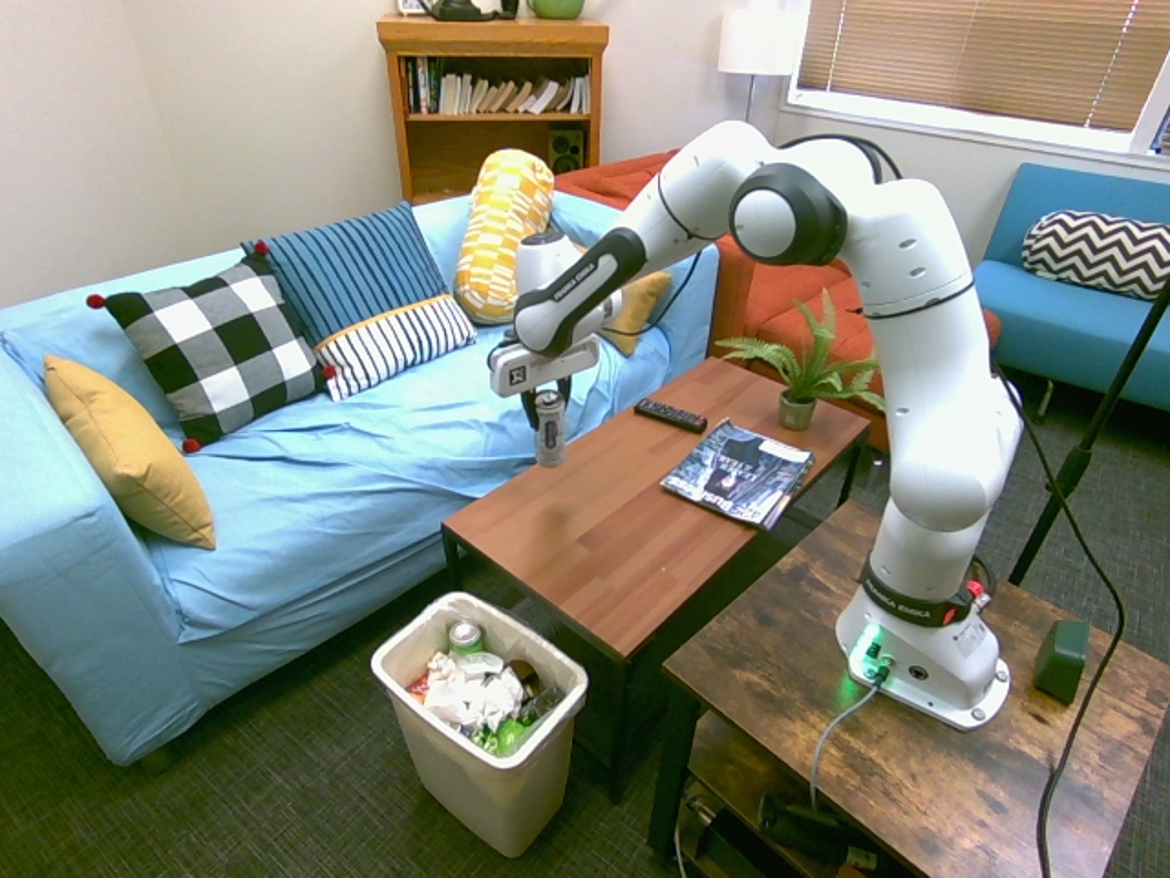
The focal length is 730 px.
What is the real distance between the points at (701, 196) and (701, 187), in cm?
1.0
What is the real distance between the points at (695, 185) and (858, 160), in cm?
17.5
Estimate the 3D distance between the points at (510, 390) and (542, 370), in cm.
6.3
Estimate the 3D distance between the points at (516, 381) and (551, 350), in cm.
18.4
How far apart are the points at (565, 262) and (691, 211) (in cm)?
27.0
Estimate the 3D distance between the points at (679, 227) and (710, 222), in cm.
3.9
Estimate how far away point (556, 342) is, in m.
1.015
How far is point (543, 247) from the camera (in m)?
1.072
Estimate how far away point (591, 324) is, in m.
1.052
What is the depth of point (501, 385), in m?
1.184
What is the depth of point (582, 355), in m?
1.247
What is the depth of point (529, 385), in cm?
121.6
